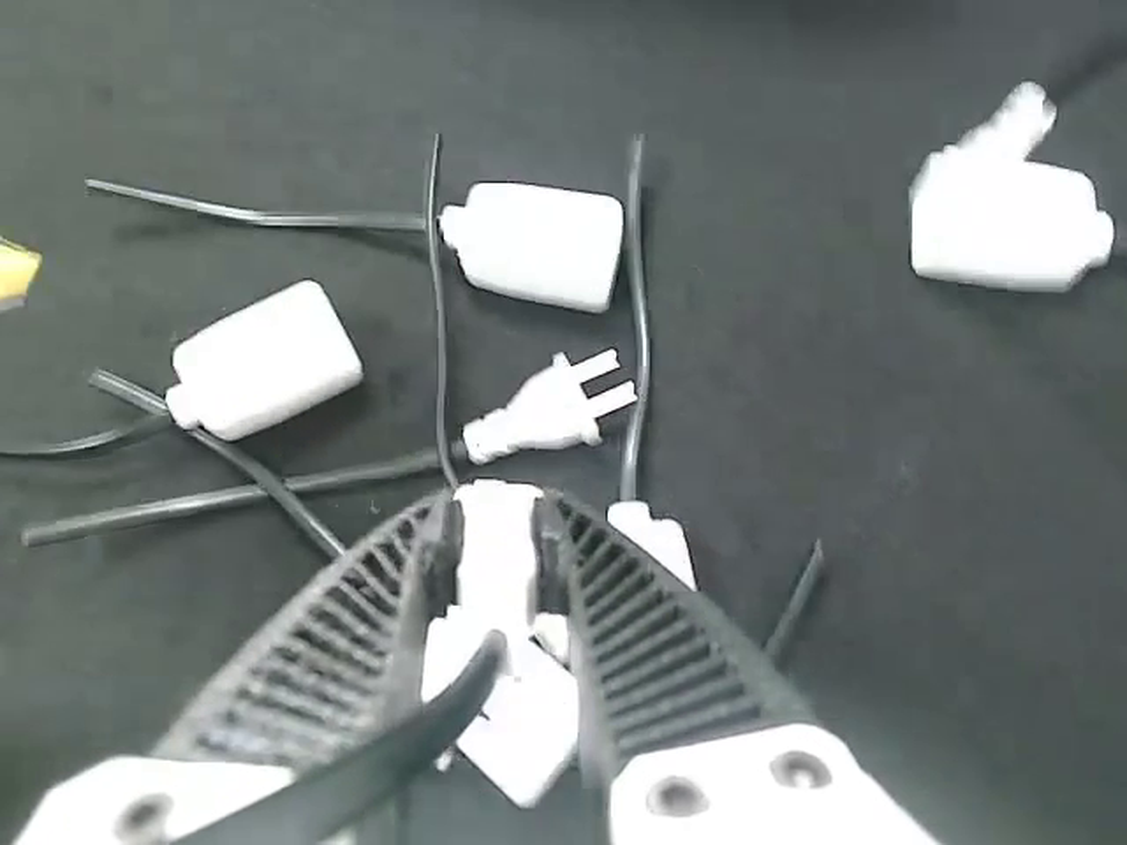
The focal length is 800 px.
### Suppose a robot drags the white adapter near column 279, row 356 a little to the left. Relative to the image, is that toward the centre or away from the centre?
away from the centre

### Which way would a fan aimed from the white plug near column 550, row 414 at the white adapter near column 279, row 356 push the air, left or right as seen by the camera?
left

